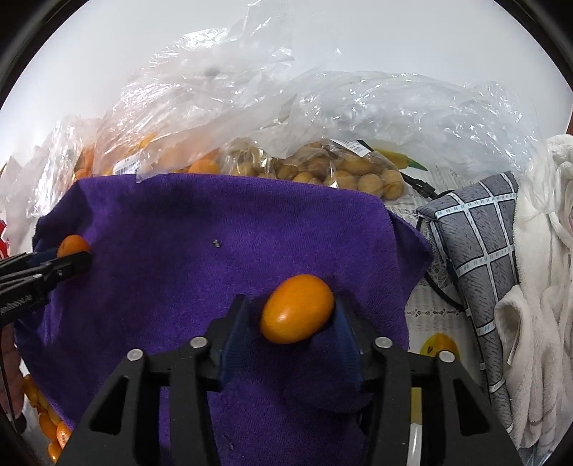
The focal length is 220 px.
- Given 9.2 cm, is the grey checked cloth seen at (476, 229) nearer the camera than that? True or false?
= false
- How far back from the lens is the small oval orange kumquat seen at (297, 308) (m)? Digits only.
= 0.101
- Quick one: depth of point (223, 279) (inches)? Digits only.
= 5.5
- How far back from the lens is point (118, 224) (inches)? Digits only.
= 6.5
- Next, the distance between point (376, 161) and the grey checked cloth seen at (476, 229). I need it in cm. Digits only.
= 9.7
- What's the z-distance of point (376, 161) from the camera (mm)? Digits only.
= 163
